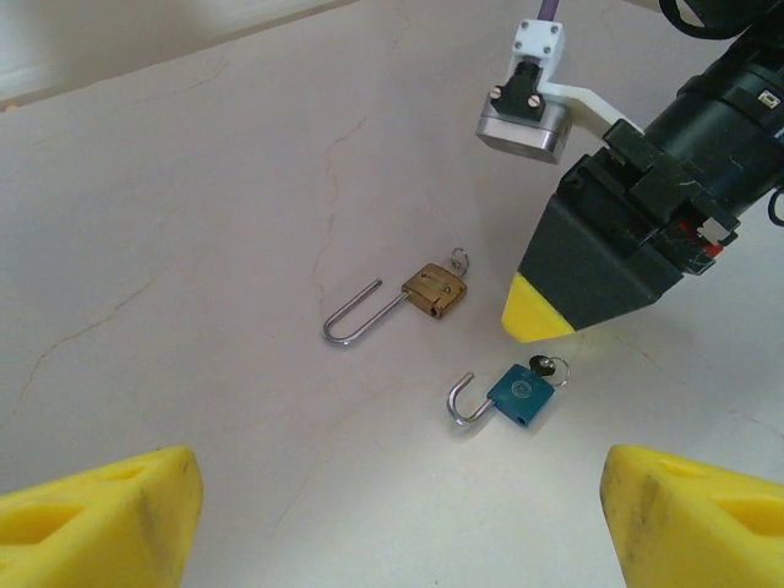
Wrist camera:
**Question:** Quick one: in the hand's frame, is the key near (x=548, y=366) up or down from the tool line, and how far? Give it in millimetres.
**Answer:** Go 75 mm down.

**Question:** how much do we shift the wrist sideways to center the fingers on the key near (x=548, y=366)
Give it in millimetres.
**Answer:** From here, 80 mm to the right.

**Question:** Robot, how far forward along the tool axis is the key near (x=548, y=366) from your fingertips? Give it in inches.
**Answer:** 5.7 in in the pointing direction.

